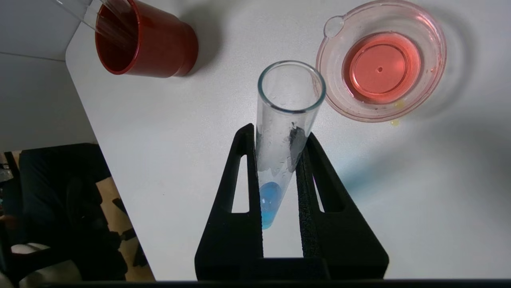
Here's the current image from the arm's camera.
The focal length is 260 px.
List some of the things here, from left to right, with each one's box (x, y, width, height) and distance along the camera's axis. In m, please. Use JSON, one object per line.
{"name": "red plastic cup", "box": [95, 0, 103, 78], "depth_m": 0.278}
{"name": "clear plastic bowl", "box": [316, 0, 130, 122], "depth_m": 0.229}

